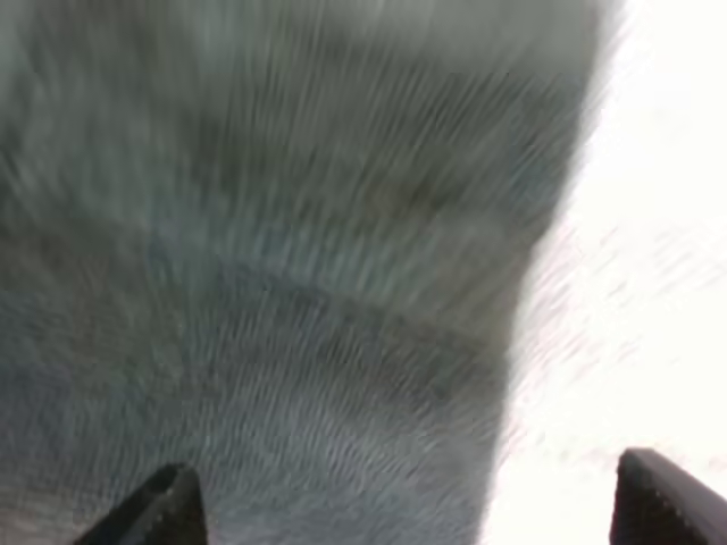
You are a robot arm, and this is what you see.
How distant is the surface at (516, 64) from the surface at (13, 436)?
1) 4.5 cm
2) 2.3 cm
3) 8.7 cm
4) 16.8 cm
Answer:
4) 16.8 cm
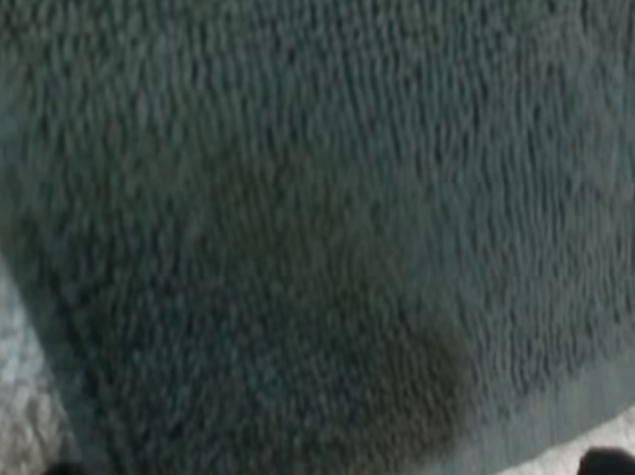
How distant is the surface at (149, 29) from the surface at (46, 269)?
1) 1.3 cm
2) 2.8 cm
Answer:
2) 2.8 cm
